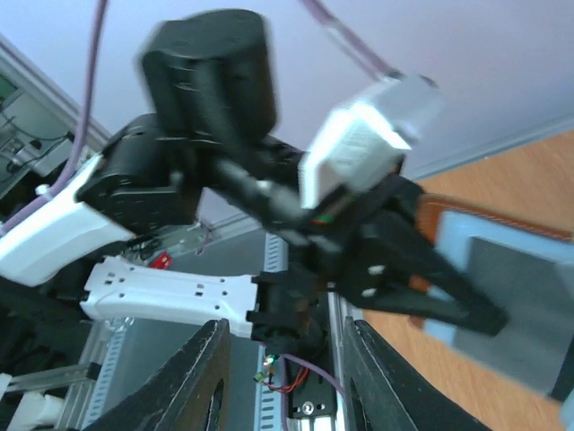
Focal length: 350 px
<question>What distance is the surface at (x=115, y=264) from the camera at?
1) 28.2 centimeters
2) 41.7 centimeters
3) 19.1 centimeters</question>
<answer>2)</answer>
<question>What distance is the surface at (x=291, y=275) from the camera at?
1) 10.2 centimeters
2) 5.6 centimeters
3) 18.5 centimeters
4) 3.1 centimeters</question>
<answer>3)</answer>
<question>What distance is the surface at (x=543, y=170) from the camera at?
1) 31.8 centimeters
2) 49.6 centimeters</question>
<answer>2)</answer>
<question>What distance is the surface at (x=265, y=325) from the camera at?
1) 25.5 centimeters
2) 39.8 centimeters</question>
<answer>2)</answer>
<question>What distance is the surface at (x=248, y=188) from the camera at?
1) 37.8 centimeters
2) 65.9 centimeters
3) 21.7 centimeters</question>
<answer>3)</answer>
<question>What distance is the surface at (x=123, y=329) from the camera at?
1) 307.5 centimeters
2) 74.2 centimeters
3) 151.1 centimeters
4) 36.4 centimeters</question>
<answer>2)</answer>
